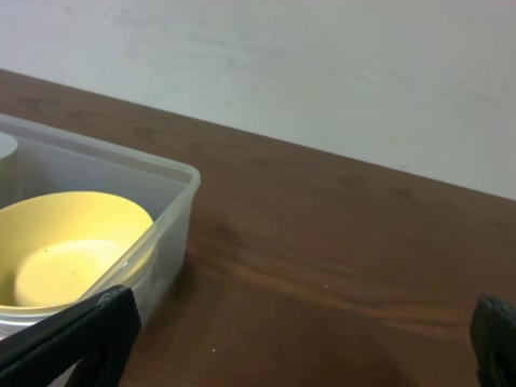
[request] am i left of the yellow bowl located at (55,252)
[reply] no
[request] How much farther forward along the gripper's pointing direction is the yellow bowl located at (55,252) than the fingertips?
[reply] 5.7 inches forward.
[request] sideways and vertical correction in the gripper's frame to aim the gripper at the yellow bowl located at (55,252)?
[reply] 7.2 inches left, 3.1 inches down.
